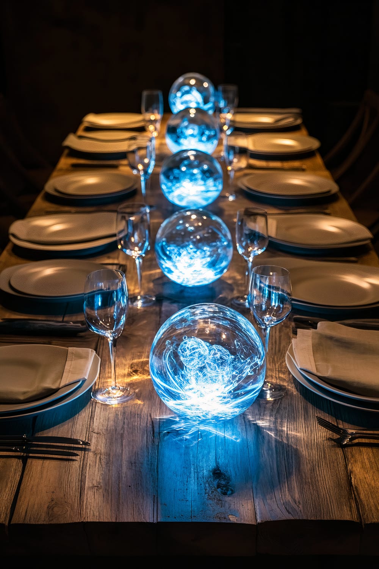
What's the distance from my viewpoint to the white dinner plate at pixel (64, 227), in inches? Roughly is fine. 87 in
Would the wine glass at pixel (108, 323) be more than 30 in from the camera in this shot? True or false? true
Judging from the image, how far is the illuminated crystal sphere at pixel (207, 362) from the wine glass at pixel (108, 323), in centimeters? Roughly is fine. 19 cm
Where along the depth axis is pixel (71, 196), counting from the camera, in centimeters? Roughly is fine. 247 cm
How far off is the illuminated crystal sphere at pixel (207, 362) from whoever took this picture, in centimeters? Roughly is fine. 139 cm
